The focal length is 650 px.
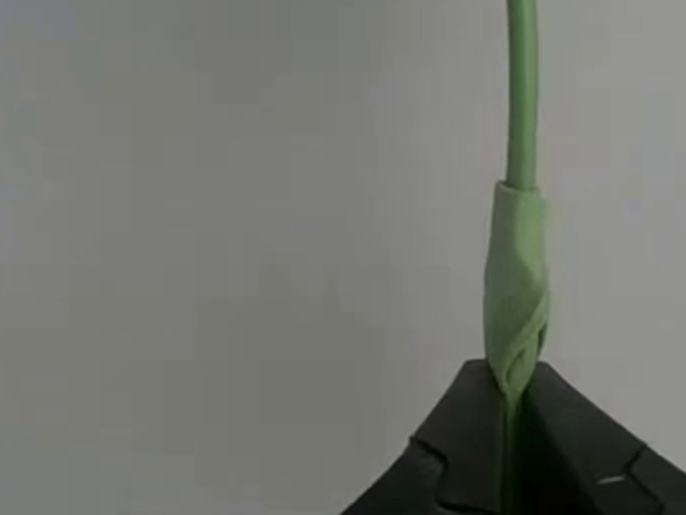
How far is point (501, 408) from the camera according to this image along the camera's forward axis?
0.083 meters

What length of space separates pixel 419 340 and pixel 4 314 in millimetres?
149

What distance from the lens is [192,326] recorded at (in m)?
0.250

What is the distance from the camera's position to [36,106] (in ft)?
0.817

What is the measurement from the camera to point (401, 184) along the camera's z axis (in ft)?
0.808

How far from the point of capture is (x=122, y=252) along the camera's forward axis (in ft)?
0.821

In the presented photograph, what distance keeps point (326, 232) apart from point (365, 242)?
0.050 feet

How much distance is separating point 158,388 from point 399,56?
0.500 feet

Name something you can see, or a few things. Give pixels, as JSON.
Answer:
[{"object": "thin green stem", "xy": [515, 112]}]

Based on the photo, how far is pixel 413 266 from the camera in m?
0.247

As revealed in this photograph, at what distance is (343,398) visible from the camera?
25.0cm

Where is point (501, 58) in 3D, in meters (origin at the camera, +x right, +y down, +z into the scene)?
(0.061, -0.076, 0.243)

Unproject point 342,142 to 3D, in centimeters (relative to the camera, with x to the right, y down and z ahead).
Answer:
(0.1, -4.3, 24.6)

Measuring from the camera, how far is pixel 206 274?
250 mm
